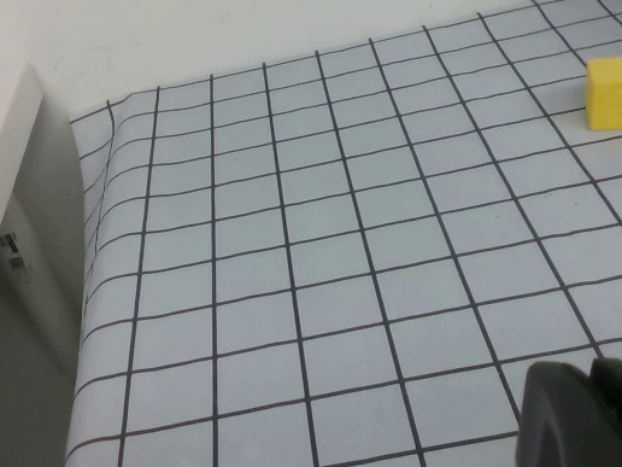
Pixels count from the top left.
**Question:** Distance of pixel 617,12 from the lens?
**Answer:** 68 cm

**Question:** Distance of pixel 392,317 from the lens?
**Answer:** 44 cm

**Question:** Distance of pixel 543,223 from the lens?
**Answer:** 48 cm

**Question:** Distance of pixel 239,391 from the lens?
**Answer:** 42 cm

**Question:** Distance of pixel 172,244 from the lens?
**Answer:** 53 cm

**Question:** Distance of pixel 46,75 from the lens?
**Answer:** 71 cm

